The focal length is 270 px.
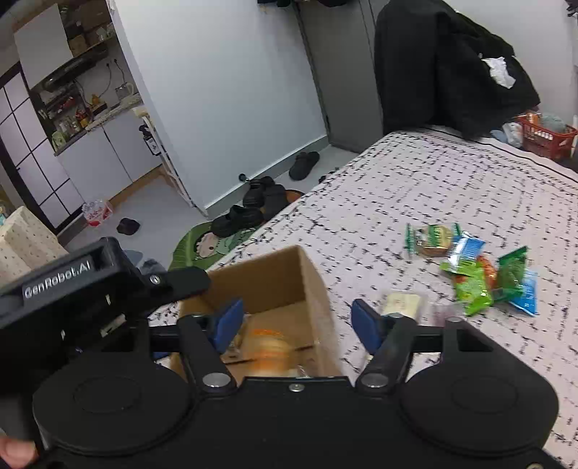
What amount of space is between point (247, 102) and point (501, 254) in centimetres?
131.3

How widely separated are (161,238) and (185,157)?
19.83 inches

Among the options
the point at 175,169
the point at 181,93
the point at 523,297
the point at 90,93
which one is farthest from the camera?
the point at 90,93

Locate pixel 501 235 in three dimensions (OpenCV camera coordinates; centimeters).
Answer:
(30.3, -0.4, 31.3)

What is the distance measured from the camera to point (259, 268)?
298 mm

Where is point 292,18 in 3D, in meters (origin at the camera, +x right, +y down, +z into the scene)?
(-0.021, -1.226, 1.131)

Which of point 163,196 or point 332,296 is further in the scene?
point 163,196

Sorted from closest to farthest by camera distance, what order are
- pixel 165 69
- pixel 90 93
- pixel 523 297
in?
pixel 523 297
pixel 165 69
pixel 90 93

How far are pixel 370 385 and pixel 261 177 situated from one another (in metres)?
1.484

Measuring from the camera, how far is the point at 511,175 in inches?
15.01

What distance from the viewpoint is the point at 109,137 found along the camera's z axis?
176.2 centimetres

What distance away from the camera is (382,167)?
0.511 meters

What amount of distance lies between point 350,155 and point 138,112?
127.7 centimetres

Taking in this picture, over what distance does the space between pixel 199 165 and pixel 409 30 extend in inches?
43.68

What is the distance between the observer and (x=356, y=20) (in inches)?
36.54

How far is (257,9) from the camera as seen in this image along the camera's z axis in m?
1.002

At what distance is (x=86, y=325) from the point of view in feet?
0.279

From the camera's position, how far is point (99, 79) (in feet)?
5.715

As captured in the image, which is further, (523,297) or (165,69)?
(165,69)

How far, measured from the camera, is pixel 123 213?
1.837 m

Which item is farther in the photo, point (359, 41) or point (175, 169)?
point (175, 169)

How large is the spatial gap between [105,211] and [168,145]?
1.195 metres

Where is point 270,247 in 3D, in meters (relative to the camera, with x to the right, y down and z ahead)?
(-0.042, 0.015, 0.438)
